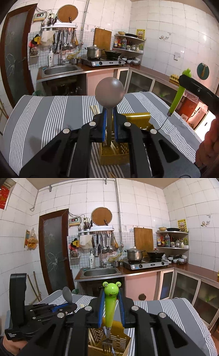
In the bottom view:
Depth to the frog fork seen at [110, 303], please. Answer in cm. Approximately 11.6 cm
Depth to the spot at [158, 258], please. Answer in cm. Approximately 134.3 cm
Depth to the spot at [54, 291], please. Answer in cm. Approximately 160.0 cm
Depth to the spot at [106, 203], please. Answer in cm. Approximately 140.1 cm
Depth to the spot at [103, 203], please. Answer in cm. Approximately 139.0 cm
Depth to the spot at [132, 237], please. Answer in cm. Approximately 160.6 cm
